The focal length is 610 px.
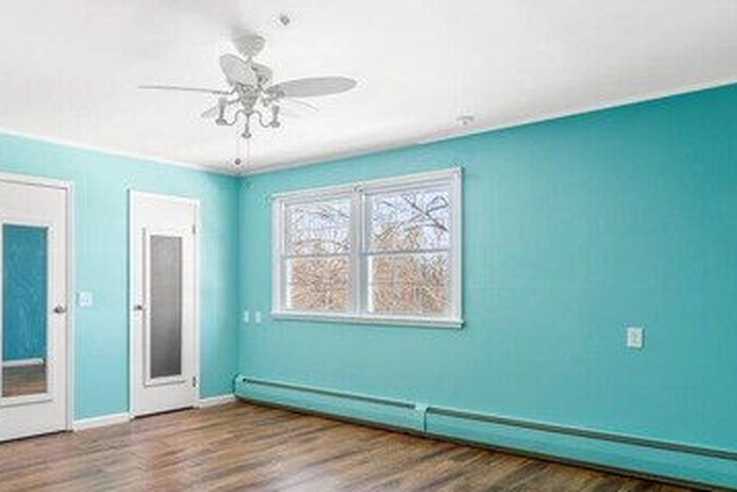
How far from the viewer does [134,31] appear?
2.92 m

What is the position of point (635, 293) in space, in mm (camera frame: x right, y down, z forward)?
(1736, 337, 4486)

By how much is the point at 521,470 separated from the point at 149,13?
372 centimetres

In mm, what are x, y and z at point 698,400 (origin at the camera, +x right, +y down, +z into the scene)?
(2025, 992, 4235)

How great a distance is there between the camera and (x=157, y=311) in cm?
568

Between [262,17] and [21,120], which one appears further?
[21,120]

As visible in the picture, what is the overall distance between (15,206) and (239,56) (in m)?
2.59

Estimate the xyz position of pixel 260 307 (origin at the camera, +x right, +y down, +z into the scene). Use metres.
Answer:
(-1.19, 0.67, 6.40)

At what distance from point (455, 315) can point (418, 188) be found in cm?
119

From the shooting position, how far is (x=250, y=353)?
6.45m

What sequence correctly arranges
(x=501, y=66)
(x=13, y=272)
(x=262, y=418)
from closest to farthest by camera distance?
(x=501, y=66) < (x=13, y=272) < (x=262, y=418)

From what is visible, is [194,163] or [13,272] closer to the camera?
[13,272]

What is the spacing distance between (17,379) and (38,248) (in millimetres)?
1102

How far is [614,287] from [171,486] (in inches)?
129

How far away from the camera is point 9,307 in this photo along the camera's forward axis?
4419 mm

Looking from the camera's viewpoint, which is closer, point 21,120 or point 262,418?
point 21,120

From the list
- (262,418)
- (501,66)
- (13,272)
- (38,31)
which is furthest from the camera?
(262,418)

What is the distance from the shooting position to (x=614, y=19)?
3.23 meters

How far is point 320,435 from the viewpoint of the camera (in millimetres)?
5121

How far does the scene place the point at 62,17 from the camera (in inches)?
108

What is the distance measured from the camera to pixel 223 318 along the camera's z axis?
639cm

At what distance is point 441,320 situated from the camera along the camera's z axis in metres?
5.24

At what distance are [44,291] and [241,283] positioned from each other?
232cm
